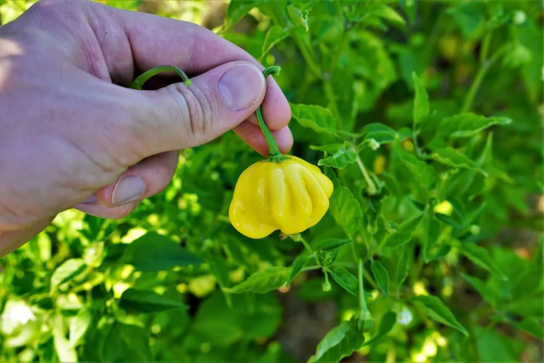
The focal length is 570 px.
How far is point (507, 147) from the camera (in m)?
0.489
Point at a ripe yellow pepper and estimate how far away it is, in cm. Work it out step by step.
Pixel: (279, 192)
Edge pixels: (267, 235), (277, 67)
Span in pixels = sqrt((277 - 267)**2 + (235 - 67)**2) = 168 px
Actual span ~ 7.8 cm
Depth = focal length * actual span / span in pixels = 570 * 7.8 / 168 = 26.5 cm
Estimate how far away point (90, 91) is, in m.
0.244
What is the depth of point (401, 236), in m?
0.275
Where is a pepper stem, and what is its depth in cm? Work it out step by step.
Pixel: (264, 127)
Edge pixels: (266, 68), (272, 161)
Span in pixels = sqrt((272 - 266)**2 + (161 - 68)**2) = 93 px
Actual span ~ 4.4 cm
Depth = focal length * actual span / span in pixels = 570 * 4.4 / 93 = 27.0 cm
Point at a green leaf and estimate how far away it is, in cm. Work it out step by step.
Pixel: (233, 320)
Edge pixels: (187, 332), (281, 308)
Span in pixels = sqrt((281 - 187)**2 + (332 - 308)**2) = 97 px
Actual span ~ 7.1 cm
Depth = focal length * actual span / span in pixels = 570 * 7.1 / 97 = 41.7 cm
